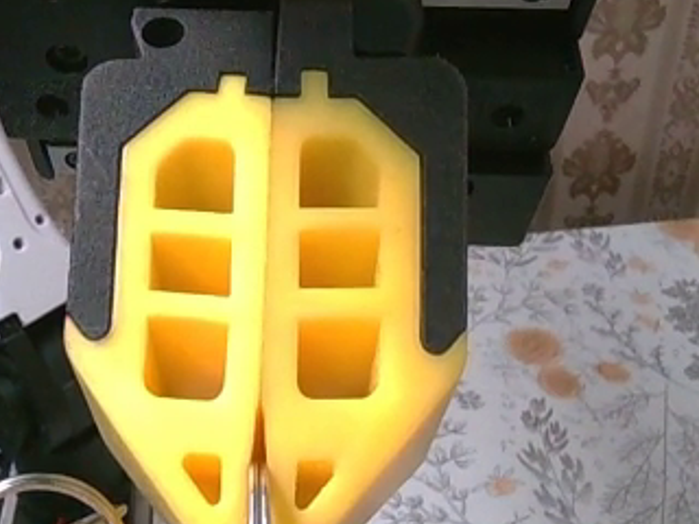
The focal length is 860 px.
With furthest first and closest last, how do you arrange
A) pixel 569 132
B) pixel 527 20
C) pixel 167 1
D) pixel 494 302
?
pixel 569 132, pixel 494 302, pixel 527 20, pixel 167 1

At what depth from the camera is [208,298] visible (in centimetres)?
10.7

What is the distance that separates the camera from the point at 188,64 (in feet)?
0.380

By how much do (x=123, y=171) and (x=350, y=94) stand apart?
32 millimetres

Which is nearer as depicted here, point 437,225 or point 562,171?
point 437,225

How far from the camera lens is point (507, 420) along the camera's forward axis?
0.573 metres

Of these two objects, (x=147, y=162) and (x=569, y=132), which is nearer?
(x=147, y=162)

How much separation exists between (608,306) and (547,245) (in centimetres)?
8.9

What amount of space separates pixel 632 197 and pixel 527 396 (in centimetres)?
33.3

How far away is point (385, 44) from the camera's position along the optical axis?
11.8 cm

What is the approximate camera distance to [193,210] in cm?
11.0

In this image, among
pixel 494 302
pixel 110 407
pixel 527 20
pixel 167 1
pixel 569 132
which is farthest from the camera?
pixel 569 132

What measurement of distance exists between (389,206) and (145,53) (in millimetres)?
40

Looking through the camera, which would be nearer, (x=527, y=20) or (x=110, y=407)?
(x=110, y=407)

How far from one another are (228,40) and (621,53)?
706 mm

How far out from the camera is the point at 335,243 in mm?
112

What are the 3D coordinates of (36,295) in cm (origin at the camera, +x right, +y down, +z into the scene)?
(-15.6, 1.7, 41.0)

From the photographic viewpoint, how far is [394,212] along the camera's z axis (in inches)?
4.40

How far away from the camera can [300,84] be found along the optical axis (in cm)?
11.4

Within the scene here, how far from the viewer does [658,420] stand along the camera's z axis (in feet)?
1.891

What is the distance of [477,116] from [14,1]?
79 millimetres

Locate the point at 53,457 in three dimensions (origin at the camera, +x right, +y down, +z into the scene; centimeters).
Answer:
(-15.5, 10.2, 43.1)

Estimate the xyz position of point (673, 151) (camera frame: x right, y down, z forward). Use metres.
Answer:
(0.296, -0.102, 0.829)
